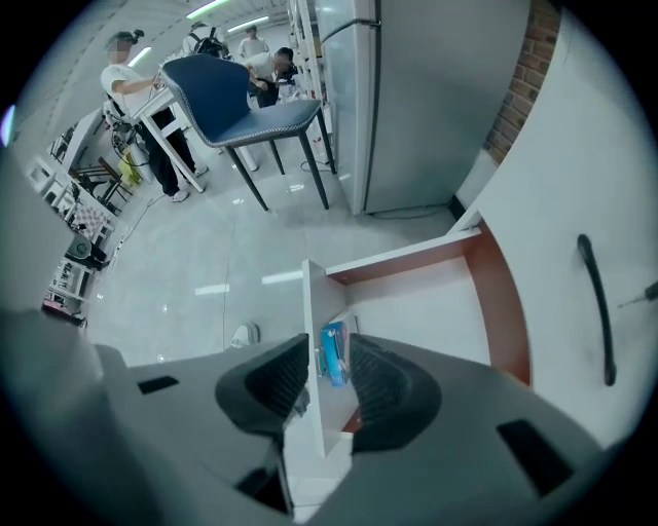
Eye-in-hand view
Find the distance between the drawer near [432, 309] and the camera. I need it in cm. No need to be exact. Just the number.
25

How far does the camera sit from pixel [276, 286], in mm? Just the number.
616

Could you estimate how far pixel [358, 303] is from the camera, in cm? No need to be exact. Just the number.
32

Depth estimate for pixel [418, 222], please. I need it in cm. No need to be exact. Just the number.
67

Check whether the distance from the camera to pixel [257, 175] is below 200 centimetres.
Yes

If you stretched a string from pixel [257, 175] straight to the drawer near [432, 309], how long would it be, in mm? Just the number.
1233

